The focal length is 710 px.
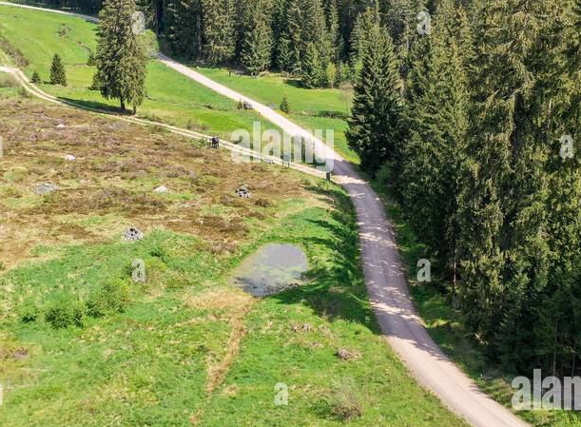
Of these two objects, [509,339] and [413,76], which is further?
[413,76]

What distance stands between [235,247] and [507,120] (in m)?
23.0

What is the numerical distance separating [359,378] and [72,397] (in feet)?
45.1

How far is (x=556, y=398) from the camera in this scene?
113ft

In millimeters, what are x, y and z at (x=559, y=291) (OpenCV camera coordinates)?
(12923, 3730, 34559)

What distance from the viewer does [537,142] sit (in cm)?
3661

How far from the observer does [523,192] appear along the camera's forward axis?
36904 mm

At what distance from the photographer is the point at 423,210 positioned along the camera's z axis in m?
49.0

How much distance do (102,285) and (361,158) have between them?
38.5 meters

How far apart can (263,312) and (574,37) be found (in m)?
22.8

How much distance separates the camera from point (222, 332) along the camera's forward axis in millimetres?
40336

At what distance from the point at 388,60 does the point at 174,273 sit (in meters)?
40.6

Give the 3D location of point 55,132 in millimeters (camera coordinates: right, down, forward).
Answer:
(-25870, -8921, 78102)

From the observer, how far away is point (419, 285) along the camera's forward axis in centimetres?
4849

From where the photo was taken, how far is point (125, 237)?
51.3 metres

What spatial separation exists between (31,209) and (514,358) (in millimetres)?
37840

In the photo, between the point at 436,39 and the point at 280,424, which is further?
the point at 436,39

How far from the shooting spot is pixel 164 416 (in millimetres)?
32291

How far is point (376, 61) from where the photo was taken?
6999cm

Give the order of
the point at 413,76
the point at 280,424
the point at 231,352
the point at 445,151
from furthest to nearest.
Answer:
the point at 413,76 → the point at 445,151 → the point at 231,352 → the point at 280,424

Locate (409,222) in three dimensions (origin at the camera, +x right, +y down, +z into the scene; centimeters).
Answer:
(899, 63, 5412)

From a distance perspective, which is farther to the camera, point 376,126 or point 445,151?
point 376,126

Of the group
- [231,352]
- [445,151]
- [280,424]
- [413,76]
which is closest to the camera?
[280,424]
